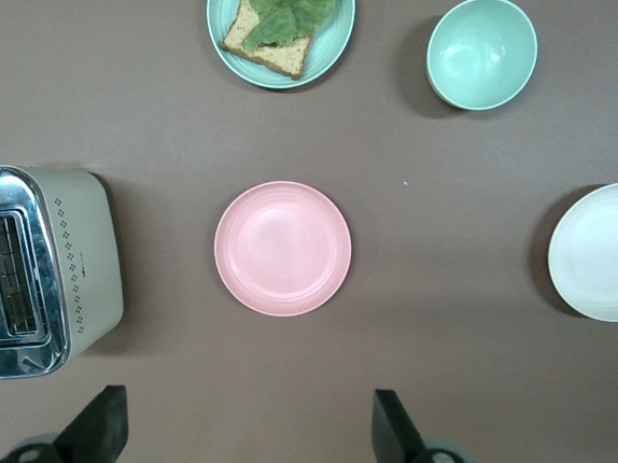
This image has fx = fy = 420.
If you covered the half of the photo that does show the toaster, which half would stay visible, right or left?
right

If a crop mistakenly cut the toaster out of the photo, which half was kept, left or right?
right

